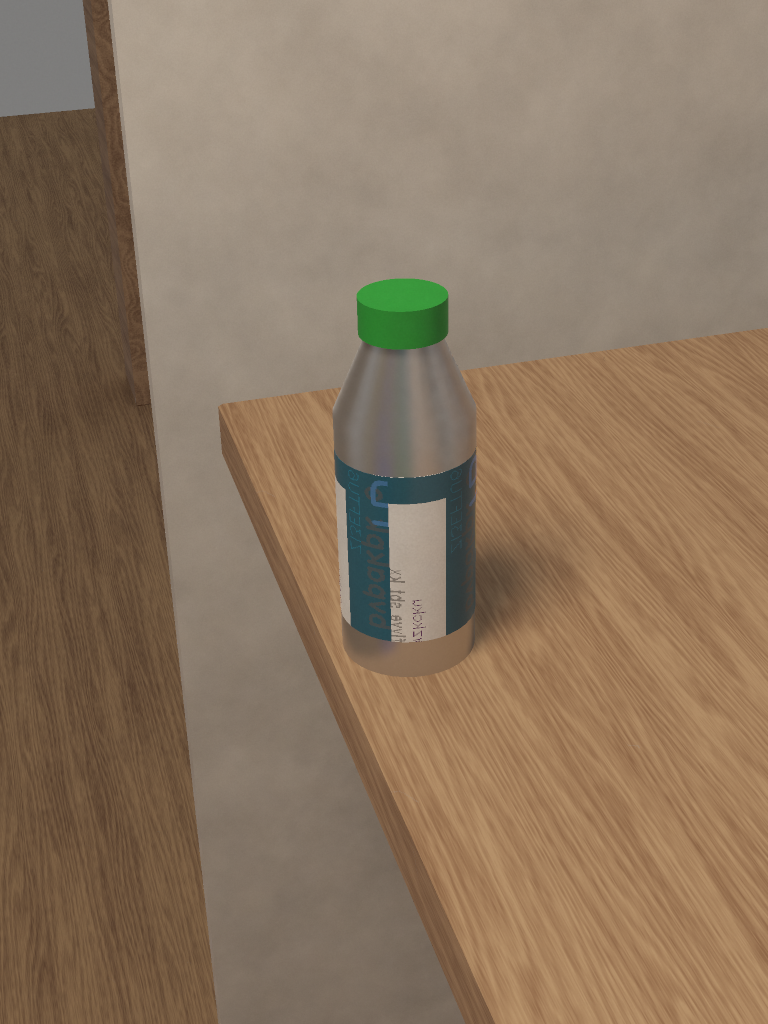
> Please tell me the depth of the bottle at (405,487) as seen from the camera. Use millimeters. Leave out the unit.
502
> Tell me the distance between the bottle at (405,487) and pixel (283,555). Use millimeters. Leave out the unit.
133
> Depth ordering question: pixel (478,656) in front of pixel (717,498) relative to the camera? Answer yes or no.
Yes
